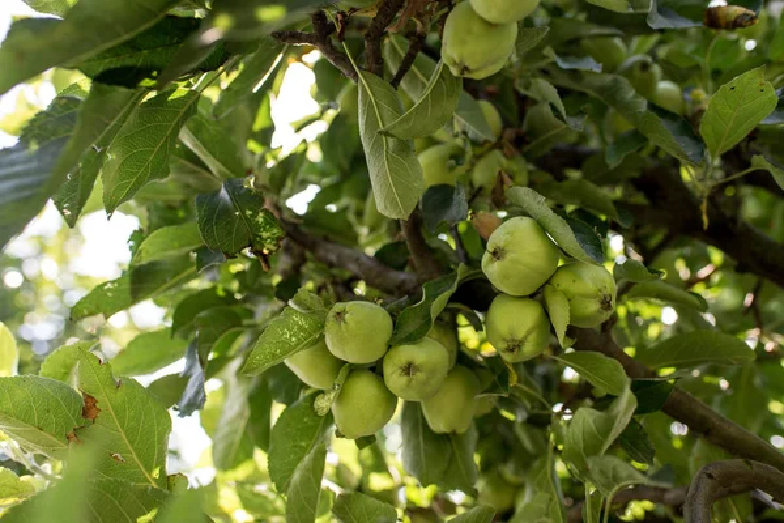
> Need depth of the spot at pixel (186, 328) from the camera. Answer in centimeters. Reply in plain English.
The distance from the camera to the spot at pixel (186, 328) is 93.5 centimeters.
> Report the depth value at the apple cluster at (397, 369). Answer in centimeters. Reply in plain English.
The camera's distance to the apple cluster at (397, 369) comes out to 75.5 centimeters.
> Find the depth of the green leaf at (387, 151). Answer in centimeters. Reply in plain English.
In this image, the depth of the green leaf at (387, 151) is roughly 74.7 centimeters.
